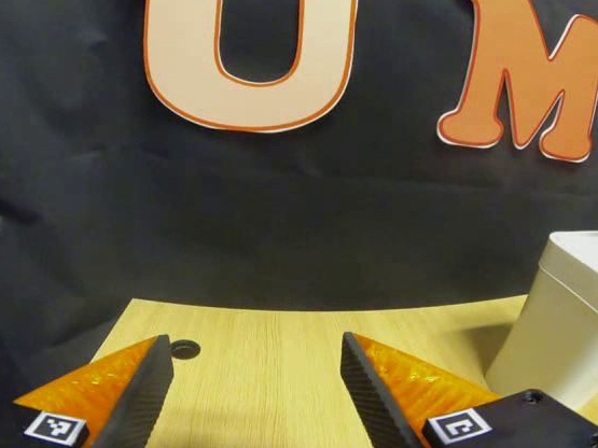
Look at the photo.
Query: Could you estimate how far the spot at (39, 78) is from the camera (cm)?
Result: 30.6 cm
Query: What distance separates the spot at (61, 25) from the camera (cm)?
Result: 28.7 cm
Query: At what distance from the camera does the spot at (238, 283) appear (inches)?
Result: 22.8 in
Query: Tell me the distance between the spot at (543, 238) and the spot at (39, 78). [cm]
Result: 91.0 cm
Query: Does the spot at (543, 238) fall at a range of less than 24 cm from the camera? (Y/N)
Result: N
